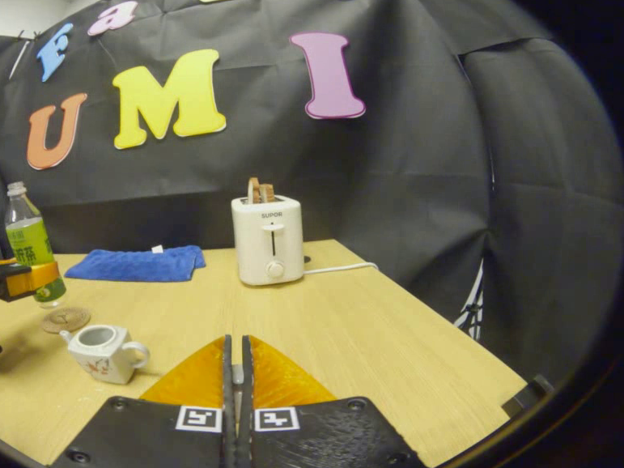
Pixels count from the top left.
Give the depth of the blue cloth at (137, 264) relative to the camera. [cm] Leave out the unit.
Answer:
50.3
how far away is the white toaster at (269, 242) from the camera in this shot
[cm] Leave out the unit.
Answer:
44.1
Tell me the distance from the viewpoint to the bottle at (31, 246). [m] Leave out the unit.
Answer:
0.168
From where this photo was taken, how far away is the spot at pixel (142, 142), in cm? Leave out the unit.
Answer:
56.7
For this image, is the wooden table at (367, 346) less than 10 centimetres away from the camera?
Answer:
no
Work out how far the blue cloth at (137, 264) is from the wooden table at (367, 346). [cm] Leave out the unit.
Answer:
53.2
